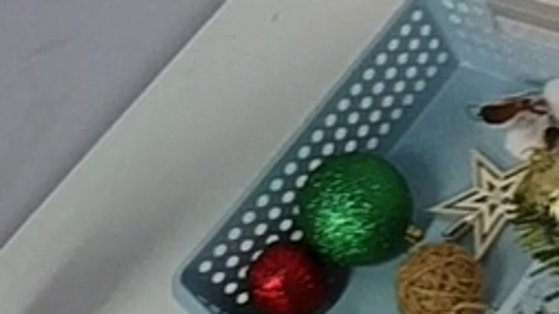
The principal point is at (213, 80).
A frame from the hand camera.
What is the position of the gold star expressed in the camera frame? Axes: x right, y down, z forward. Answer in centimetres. (17.9, 8.7, 48.2)
